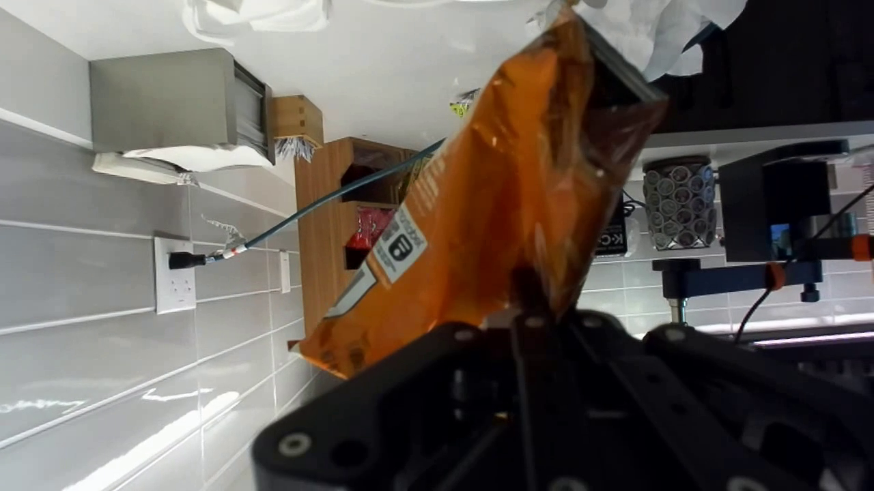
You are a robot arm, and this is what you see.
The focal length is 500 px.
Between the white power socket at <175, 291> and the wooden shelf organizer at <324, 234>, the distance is 32.7 cm.
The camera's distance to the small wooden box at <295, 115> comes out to 74.5 cm.
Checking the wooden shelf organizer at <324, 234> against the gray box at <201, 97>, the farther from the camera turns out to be the wooden shelf organizer.
